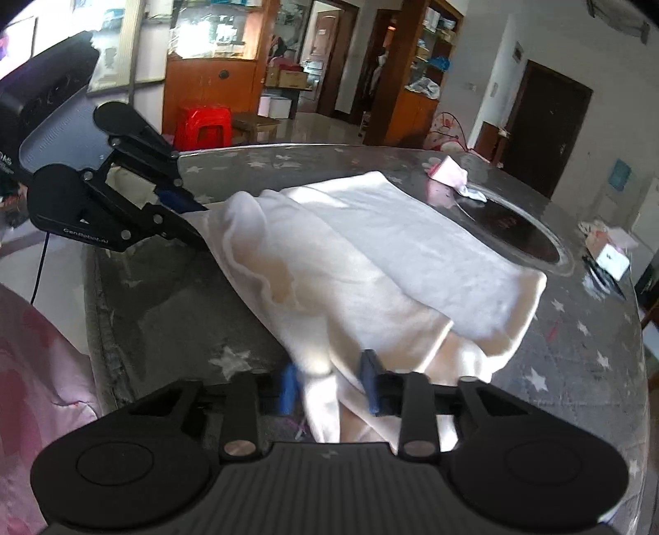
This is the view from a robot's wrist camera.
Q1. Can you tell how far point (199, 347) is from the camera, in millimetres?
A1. Depth: 168 mm.

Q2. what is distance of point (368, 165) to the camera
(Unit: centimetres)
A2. Roughly 51.5 cm.

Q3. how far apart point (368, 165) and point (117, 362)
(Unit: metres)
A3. Just about 0.492 m.

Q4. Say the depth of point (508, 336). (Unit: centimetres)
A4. About 22.0 cm.

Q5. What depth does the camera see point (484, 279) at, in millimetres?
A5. Approximately 287 mm.

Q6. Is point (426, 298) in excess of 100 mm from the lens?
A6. Yes

